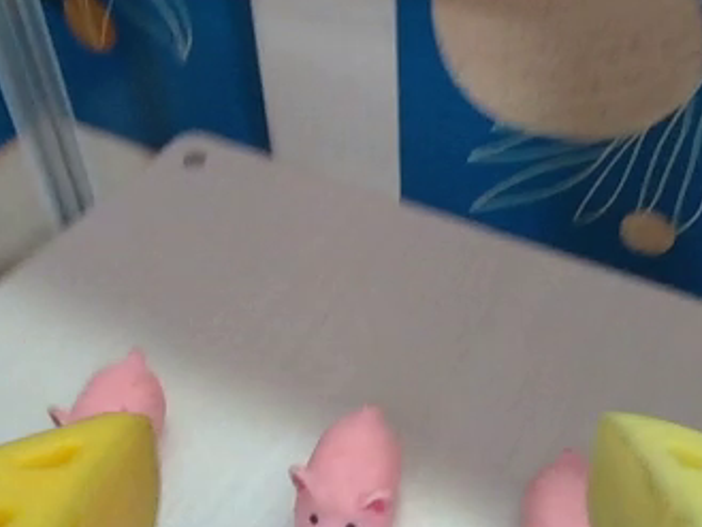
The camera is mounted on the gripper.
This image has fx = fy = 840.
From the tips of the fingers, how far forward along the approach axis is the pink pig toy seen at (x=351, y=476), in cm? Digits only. 11.6
